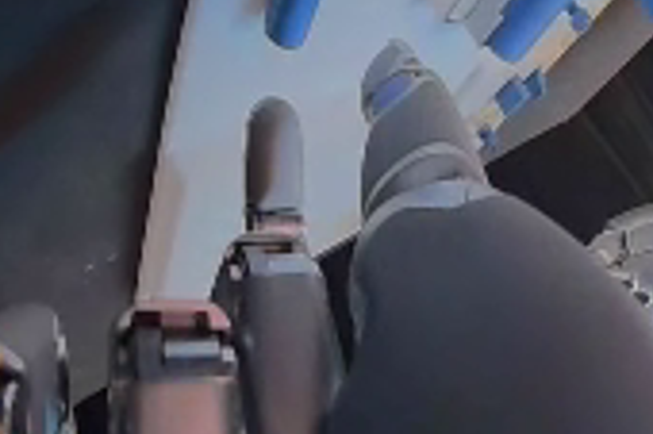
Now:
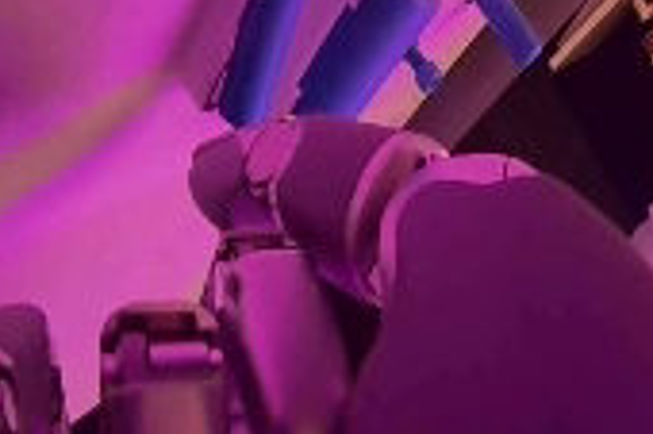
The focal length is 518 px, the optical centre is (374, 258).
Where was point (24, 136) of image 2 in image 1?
[339, 16]
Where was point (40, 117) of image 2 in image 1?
[351, 5]
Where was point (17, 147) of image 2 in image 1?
[333, 23]
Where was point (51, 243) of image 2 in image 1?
[320, 103]
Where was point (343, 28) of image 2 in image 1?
out of view
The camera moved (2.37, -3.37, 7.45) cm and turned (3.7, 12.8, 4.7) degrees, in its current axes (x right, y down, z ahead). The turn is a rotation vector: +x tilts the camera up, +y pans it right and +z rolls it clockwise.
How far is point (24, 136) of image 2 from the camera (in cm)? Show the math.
Same point in image 1: (339, 16)
Lens distortion: too large to triangulate
Depth ≈ 10.5 cm
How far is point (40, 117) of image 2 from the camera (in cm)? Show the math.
Same point in image 1: (351, 5)
Lens distortion: too large to triangulate
Depth ≈ 10.5 cm
